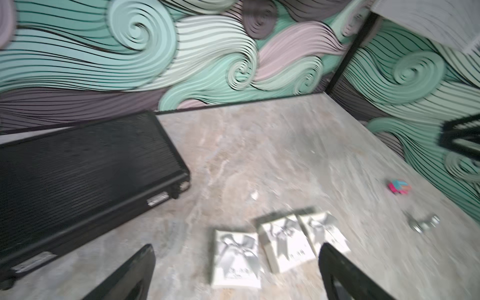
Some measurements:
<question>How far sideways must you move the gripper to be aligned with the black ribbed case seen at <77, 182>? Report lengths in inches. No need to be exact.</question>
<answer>10 inches left, approximately.</answer>
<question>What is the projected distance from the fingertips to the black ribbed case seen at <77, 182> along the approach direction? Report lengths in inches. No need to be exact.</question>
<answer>6 inches from the fingertips.</answer>
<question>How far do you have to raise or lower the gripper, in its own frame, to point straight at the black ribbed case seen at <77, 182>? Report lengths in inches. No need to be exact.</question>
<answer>The gripper should go 3 inches down.</answer>
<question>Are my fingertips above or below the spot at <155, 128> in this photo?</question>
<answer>The fingertips appear below the spot at <155, 128> in the photo.</answer>
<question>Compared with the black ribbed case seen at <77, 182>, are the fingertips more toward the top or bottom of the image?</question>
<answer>The fingertips are nearer the bottom of the image than the black ribbed case seen at <77, 182>.</answer>
